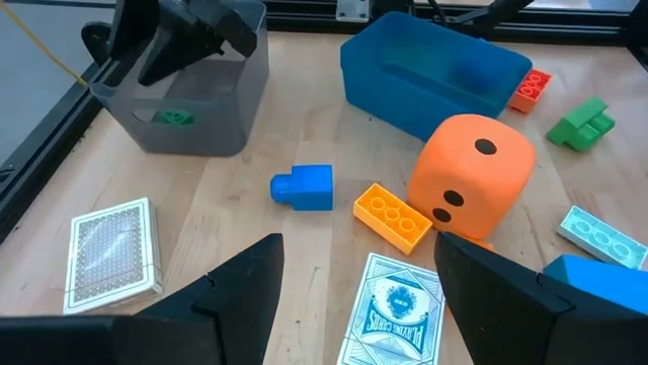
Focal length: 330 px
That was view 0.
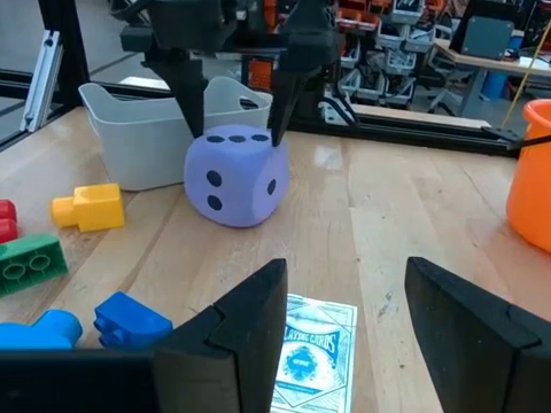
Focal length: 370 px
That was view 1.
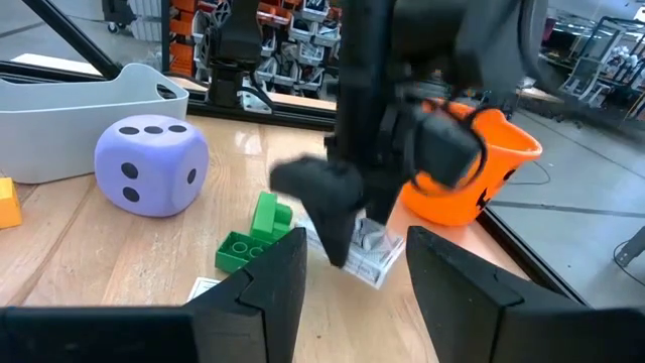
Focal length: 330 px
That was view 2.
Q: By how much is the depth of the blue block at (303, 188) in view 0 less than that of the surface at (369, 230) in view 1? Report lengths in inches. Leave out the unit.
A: 3.6
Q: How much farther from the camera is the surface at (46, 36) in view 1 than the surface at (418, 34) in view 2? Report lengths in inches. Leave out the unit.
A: 14.4
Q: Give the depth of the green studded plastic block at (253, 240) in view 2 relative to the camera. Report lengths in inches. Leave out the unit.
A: 11.8
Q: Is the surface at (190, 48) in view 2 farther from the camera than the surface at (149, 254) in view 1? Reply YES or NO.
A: YES.
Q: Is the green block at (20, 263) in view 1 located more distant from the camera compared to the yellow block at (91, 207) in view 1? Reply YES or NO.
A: NO.
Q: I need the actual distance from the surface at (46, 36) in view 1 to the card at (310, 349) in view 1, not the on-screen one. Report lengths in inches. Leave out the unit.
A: 22.5
